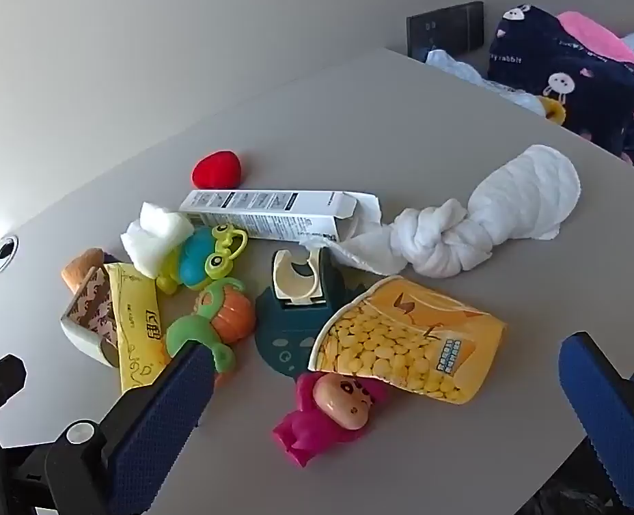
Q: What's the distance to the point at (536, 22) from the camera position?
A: 20 in.
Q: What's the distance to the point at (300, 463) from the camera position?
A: 8 in.
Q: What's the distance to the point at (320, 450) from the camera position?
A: 8 in.
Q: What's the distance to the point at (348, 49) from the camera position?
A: 21 in.
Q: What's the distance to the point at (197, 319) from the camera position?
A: 10 in.
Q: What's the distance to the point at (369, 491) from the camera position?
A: 8 in.
